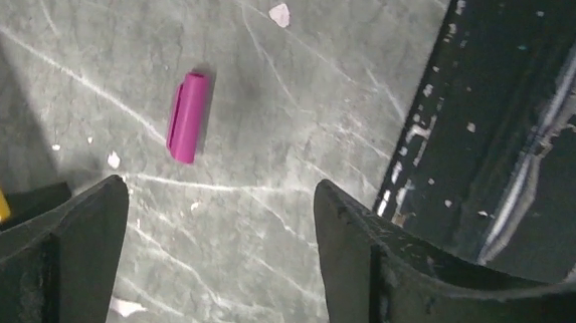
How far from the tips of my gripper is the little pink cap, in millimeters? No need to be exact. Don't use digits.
sixty millimetres
